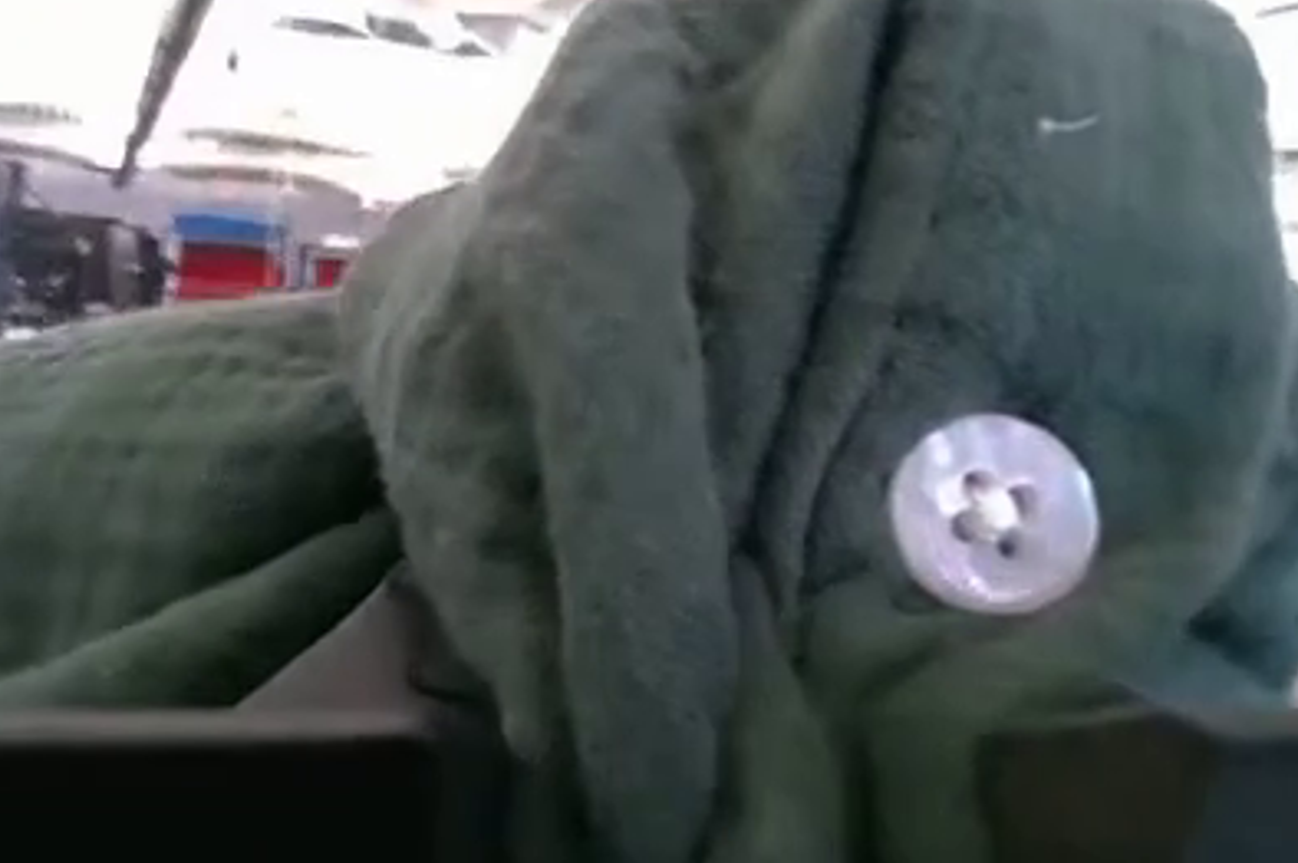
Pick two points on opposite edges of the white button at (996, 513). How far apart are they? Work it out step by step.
Actual size ~ 1.4 cm
Edge pixels: (891, 513), (1095, 513)
Size in pixels = 1095 - 891 = 204 px
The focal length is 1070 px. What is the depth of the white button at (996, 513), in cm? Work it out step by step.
Distance from the camera = focal length * actual size / size in pixels = 1070 * 1.4 / 204 = 7.3 cm
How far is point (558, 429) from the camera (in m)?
0.072
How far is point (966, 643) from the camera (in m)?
0.064
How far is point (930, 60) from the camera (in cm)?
7.6
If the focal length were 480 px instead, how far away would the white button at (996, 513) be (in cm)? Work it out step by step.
Distance from the camera = focal length * actual size / size in pixels = 480 * 1.4 / 204 = 3.3 cm
